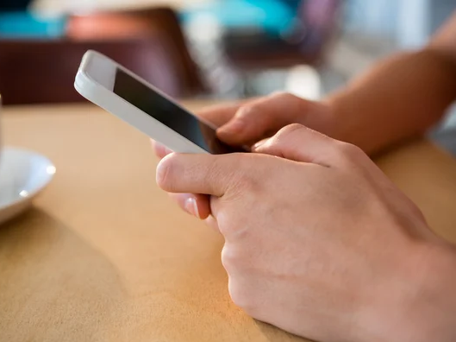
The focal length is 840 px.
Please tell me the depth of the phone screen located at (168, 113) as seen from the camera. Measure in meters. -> 0.441 meters
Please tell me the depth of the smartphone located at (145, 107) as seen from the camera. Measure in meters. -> 0.417 meters
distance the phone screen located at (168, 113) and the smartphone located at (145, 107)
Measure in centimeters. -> 2.6 centimeters
